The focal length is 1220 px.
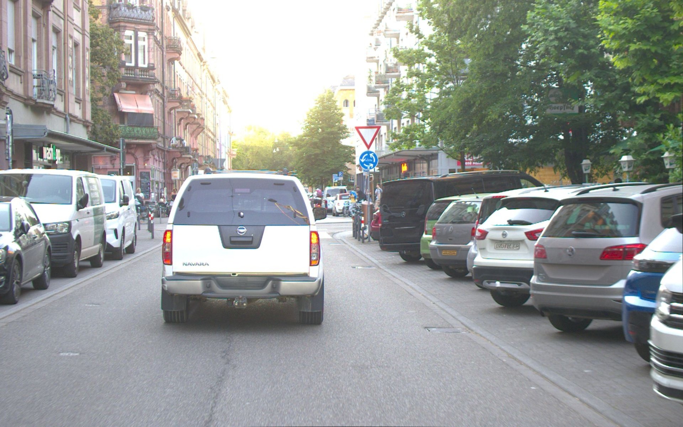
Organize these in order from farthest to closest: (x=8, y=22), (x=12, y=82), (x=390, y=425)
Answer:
(x=8, y=22)
(x=12, y=82)
(x=390, y=425)

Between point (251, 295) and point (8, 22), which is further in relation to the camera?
point (8, 22)

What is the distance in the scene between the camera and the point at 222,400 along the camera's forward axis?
30.1ft

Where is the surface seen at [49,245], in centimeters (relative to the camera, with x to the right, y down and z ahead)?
(-424, 53, 1785)

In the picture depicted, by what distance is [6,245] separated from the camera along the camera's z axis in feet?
52.5

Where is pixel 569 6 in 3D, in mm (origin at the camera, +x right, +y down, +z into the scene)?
(6521, -5696, 34561)

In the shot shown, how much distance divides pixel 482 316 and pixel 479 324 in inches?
36.0

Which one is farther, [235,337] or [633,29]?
[633,29]

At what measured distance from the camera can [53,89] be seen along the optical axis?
130 ft

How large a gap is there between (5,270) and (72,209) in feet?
18.8

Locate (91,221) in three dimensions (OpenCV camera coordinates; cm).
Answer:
(-446, 23, 2198)

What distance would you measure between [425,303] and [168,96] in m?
62.5

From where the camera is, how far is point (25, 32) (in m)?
36.0

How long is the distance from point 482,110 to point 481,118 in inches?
51.9

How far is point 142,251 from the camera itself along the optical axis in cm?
3079

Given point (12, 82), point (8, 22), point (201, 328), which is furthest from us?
point (8, 22)

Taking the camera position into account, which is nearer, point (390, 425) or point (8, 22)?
point (390, 425)

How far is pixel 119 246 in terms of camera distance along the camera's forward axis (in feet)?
83.2

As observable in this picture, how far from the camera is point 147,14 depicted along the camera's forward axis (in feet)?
232

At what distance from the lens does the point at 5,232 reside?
53.9 ft

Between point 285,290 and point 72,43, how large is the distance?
32.1 meters

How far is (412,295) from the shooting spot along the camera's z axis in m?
18.9

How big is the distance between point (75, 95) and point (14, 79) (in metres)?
10.5
